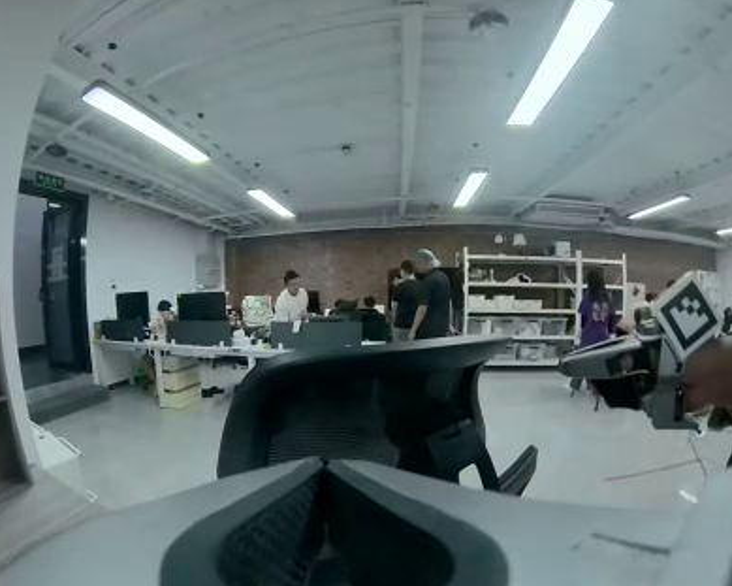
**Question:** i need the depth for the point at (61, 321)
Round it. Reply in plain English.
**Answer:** From the viewpoint of this photo, the point at (61, 321) is 2.6 meters away.

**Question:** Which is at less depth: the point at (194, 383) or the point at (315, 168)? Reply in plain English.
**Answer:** Between the point at (194, 383) and the point at (315, 168), the one that comes first in depth is the point at (194, 383).

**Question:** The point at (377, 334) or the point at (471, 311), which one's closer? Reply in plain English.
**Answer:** For the point at (471, 311) versus the point at (377, 334), closer to the camera is the point at (377, 334).

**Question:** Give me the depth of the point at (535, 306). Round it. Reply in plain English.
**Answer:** From the lens, the point at (535, 306) is about 4.7 meters away.

